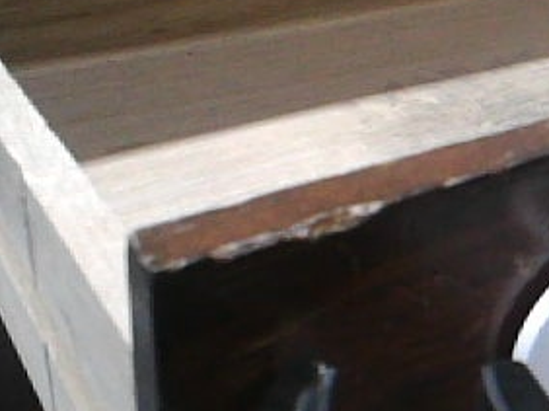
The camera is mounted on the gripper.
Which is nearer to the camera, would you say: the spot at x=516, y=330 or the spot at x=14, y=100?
spot at x=516, y=330

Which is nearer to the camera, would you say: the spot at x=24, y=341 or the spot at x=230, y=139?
spot at x=24, y=341

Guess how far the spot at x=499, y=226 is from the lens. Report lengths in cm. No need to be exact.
13

